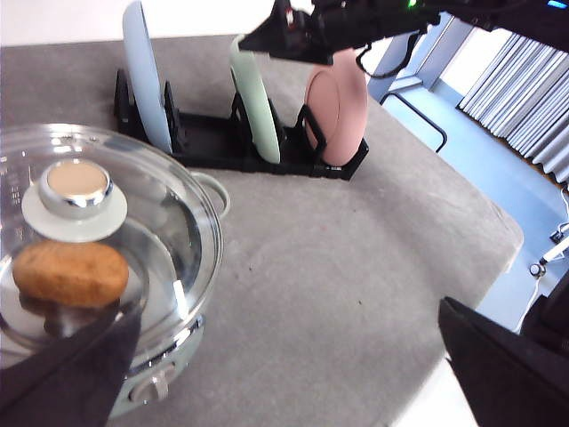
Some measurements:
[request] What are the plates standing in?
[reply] The plates are standing in a black rack.
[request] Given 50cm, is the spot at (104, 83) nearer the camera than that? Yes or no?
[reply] No
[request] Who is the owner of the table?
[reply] The photo cannot show that.
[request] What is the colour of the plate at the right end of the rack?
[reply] It is pink.
